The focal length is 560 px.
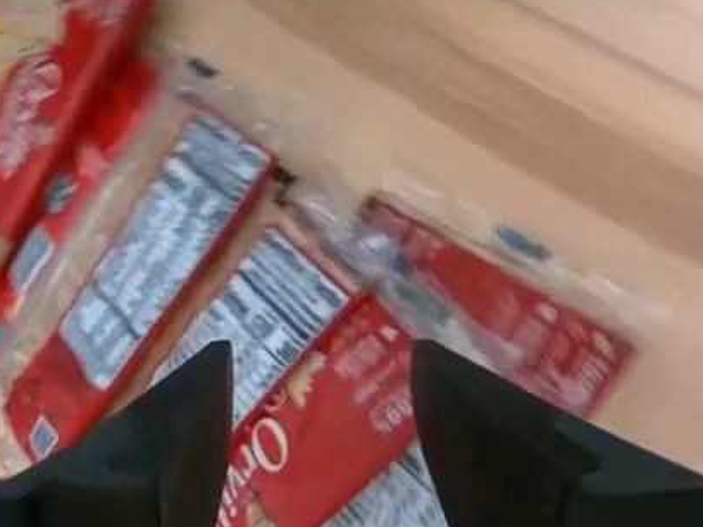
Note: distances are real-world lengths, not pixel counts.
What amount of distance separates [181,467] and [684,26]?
0.224m

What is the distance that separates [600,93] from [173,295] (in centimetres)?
18.2

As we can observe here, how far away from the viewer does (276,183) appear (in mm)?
230

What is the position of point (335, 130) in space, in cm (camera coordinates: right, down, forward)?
(-0.8, -5.6, 23.4)

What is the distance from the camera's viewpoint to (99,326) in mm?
234

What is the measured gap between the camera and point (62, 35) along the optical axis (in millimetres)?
240

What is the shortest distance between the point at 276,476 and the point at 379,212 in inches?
4.42

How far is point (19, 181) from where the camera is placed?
0.242m

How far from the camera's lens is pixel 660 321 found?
0.711ft

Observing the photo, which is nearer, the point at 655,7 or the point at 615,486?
the point at 615,486

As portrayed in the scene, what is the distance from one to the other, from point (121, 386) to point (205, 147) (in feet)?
0.361

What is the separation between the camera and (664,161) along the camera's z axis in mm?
217

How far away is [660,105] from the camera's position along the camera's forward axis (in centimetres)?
21.6

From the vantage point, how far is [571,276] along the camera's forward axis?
222 millimetres

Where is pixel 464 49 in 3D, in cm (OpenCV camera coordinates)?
(4.2, -8.2, 21.9)

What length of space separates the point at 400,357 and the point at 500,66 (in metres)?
0.115

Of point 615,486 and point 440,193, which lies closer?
point 615,486

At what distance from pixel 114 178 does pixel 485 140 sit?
0.158m

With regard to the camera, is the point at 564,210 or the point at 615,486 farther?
the point at 564,210

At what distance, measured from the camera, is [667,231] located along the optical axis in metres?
0.217

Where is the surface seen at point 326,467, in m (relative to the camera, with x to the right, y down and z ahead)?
(-0.010, 0.078, 0.212)
